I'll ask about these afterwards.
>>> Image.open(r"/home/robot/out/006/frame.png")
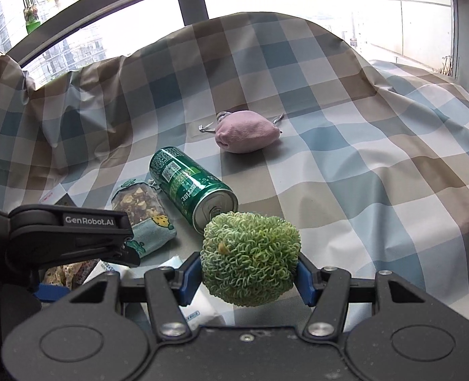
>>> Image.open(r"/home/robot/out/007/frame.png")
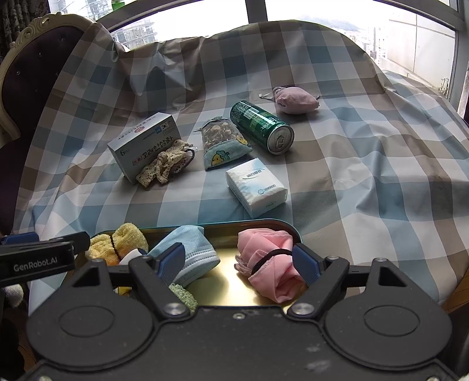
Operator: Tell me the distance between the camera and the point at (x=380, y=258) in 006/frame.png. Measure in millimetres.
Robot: 184 mm
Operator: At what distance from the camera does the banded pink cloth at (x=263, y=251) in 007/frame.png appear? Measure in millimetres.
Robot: 213 mm
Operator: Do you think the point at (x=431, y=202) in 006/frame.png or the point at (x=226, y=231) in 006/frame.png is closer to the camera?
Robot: the point at (x=226, y=231) in 006/frame.png
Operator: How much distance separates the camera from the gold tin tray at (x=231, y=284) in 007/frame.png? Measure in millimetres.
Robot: 229 mm
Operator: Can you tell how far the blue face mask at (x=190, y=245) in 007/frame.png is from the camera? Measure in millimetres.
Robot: 213 mm
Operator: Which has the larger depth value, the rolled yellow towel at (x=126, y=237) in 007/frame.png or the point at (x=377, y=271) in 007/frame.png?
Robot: the rolled yellow towel at (x=126, y=237) in 007/frame.png
